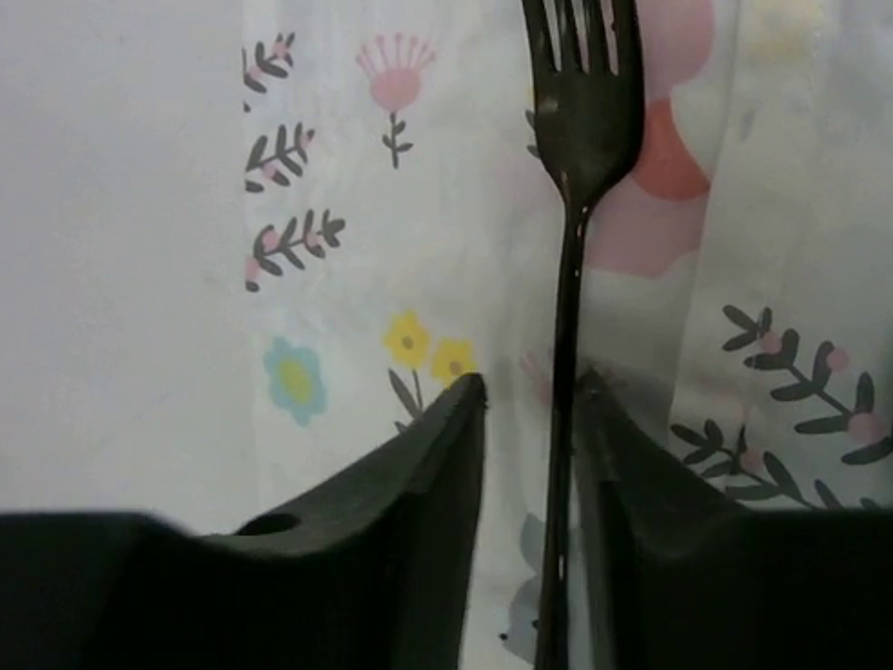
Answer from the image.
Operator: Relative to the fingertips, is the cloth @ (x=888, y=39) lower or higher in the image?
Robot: higher
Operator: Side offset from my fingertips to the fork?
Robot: 0.5 inches right
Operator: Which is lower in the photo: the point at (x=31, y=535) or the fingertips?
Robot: the point at (x=31, y=535)
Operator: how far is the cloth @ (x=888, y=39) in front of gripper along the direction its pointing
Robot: approx. 0.7 inches
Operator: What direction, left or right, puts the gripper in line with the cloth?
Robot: right
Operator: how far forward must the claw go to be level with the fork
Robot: approx. 1.4 inches
